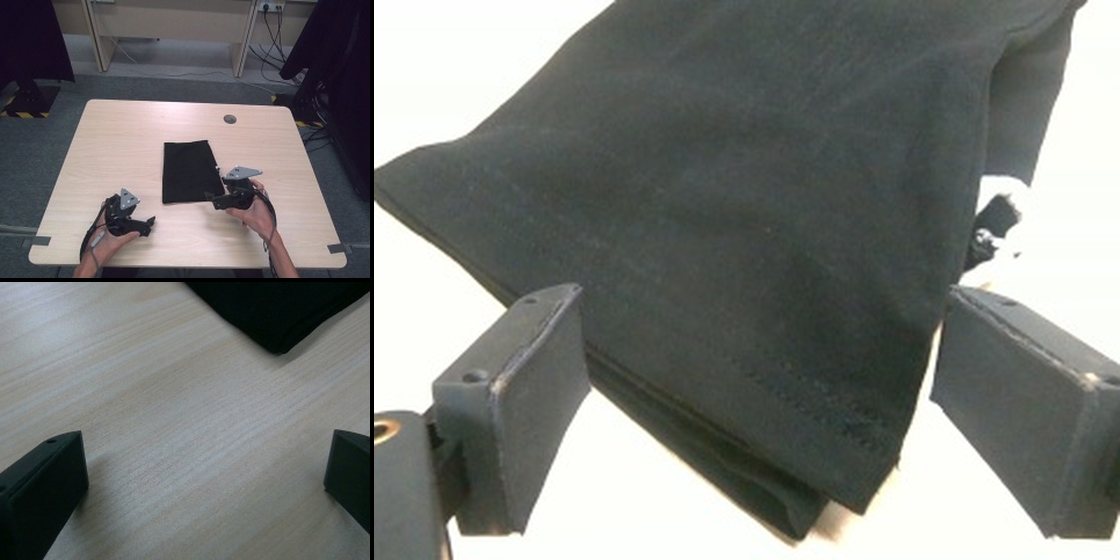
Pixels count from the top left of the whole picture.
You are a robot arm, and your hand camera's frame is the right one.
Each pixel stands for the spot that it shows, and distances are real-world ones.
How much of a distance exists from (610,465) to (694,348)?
1.53 inches

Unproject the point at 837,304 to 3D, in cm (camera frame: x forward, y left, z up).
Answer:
(12.1, -2.1, -0.6)

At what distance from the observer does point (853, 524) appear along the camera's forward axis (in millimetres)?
121

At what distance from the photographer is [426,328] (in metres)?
0.148

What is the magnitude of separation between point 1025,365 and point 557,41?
231mm

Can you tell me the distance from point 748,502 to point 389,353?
11.3 cm

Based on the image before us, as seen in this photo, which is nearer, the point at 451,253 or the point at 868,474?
the point at 868,474

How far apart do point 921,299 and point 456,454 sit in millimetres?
97

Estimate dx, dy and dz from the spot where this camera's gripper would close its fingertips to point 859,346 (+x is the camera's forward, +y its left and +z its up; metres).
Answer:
(0.002, -0.024, -0.008)

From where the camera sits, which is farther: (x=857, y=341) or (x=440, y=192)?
(x=440, y=192)

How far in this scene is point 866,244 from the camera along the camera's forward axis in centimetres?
13.3

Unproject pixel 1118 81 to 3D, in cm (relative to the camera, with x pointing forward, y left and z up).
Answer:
(20.4, -14.3, 7.7)

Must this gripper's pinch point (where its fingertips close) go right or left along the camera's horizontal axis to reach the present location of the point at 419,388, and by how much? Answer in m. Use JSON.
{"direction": "left", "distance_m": 0.093}

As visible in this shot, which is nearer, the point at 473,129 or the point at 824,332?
the point at 824,332

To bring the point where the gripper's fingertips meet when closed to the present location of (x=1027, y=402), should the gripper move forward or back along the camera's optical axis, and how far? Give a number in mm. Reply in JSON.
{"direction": "back", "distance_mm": 37}

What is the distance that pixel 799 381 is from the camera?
0.112m

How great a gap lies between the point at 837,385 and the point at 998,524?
0.175 ft

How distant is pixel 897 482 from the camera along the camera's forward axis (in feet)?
0.413

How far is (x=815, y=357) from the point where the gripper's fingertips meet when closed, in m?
0.018

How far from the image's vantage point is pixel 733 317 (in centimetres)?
12.3

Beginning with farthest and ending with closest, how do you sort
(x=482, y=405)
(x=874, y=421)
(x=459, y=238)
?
(x=459, y=238)
(x=874, y=421)
(x=482, y=405)

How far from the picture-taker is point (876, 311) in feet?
0.387

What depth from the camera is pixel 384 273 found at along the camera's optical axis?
6.25 inches

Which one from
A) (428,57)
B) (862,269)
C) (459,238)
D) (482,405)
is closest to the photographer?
(482,405)

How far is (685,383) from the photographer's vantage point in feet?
0.367

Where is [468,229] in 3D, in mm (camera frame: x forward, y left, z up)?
(157, 89, 16)
